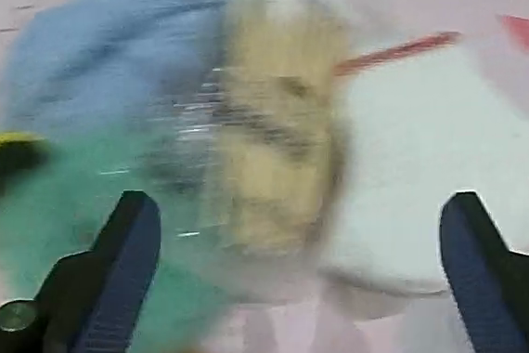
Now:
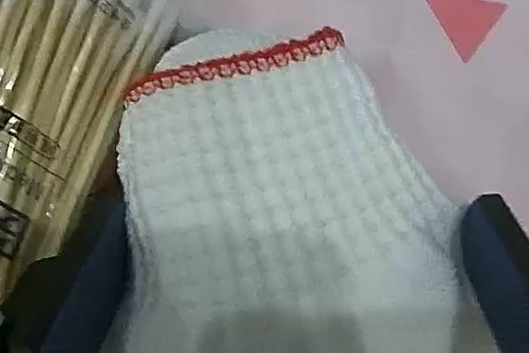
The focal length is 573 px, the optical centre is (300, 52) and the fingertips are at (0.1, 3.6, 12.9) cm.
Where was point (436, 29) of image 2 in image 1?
[509, 38]
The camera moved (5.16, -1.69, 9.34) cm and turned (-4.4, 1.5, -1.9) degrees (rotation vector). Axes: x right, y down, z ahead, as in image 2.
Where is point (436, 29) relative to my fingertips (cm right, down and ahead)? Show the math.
Match in image 1: (509, 38)
Lens distortion: too large to triangulate
Depth ≈ 16.1 cm
Right of the camera = (x − centre x) × depth ÷ focal length = (436 − 300) × 16.1 ÷ 573 = 3.8 cm
Down from the camera = (y − centre y) × depth ÷ focal length = (29 − 52) × 16.1 ÷ 573 = -0.6 cm
Offset = (right, down, depth) − fingertips = (3.8, -0.6, 16.1) − (0.1, 3.6, 12.9) = (3.7, -4.2, 3.2) cm
Between the fingers? no
